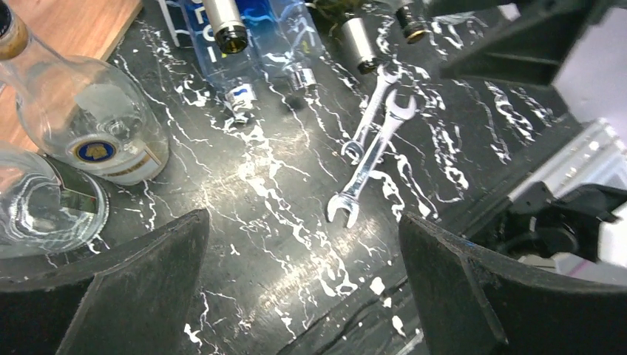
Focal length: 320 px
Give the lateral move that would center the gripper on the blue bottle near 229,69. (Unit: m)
0.084 to the left
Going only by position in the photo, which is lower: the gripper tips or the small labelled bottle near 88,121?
the gripper tips
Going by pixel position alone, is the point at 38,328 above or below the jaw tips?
below
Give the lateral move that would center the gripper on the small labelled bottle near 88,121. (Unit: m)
0.156 to the left
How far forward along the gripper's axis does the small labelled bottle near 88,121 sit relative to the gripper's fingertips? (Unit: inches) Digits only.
3.8
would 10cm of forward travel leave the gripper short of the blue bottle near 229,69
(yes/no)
yes
